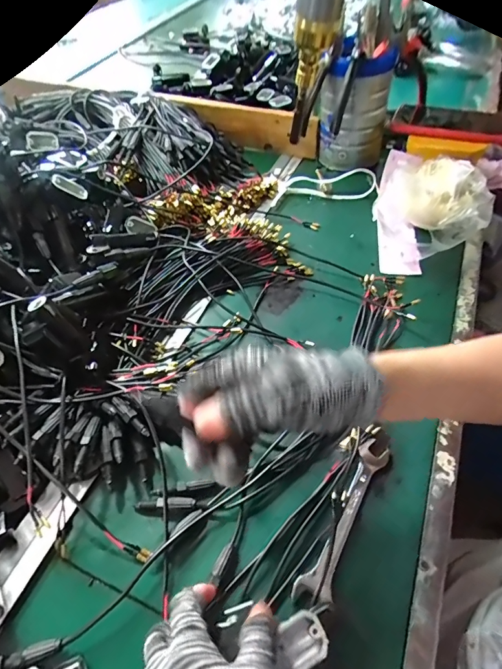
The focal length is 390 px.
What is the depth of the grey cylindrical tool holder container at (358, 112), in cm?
56.7
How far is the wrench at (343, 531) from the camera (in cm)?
31.4
